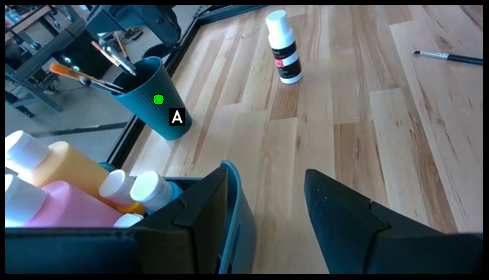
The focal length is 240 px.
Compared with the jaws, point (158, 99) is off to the left.
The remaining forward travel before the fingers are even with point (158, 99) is 22.3 cm.
